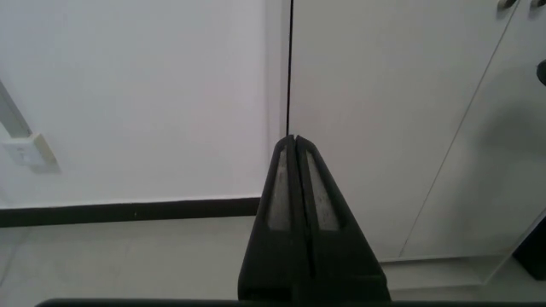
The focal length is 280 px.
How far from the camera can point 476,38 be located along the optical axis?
0.299 metres

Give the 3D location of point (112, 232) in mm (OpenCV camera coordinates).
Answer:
(-408, 191, 701)

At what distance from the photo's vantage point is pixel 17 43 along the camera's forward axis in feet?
1.602

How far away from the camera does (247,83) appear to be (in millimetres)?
555

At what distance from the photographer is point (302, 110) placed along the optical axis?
327 mm

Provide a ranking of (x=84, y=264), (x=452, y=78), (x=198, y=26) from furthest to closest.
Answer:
(x=84, y=264), (x=198, y=26), (x=452, y=78)

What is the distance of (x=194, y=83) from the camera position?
1.802 ft

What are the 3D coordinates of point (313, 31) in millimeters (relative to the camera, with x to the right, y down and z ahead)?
(40, -125, 276)

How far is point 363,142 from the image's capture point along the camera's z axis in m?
0.363

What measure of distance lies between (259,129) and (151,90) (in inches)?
9.10

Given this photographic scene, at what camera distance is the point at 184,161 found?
641 mm

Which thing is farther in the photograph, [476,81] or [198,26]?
[198,26]

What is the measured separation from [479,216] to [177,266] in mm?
618

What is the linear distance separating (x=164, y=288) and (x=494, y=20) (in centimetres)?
71.4

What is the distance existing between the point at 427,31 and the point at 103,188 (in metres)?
0.709

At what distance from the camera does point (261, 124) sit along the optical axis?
60.5 cm

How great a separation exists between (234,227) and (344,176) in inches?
16.05

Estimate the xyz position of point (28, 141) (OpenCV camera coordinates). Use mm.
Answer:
(-500, -32, 564)

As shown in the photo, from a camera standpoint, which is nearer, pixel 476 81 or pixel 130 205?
pixel 476 81

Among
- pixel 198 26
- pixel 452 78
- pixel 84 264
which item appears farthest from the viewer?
pixel 84 264

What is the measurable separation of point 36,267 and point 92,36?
541 millimetres

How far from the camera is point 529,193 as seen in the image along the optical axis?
45.1 cm

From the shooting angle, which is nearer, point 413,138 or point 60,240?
point 413,138
